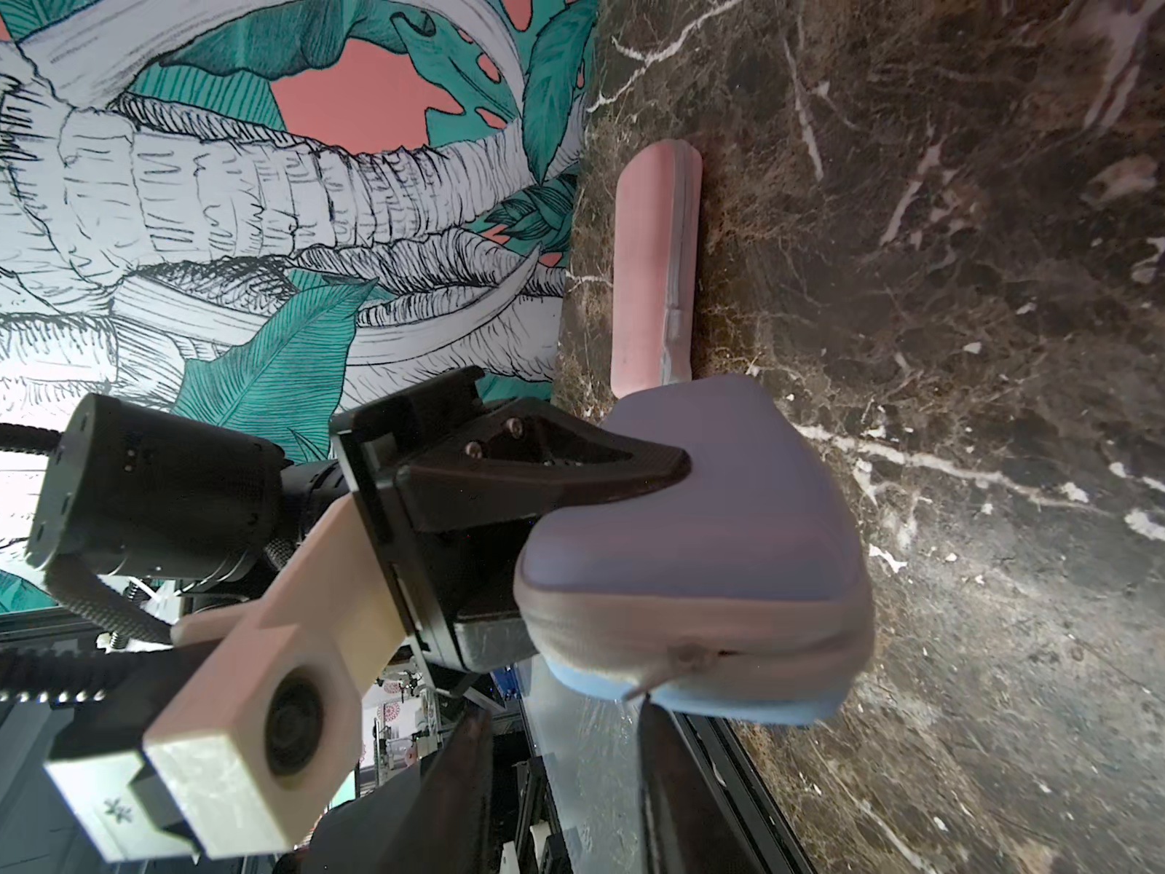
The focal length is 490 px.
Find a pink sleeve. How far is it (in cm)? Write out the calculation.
Location: (651, 264)
Opposite edges: (613, 267), (696, 271)
Apparent span = sqrt((696 - 613)^2 + (271 - 267)^2) = 83 px
Real span ≈ 6.4 cm
Depth = focal length * real span / apparent span = 490 * 6.4 / 83 = 37.8 cm
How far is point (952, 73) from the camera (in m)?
0.20
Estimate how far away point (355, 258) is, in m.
0.57
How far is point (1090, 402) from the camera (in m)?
0.16
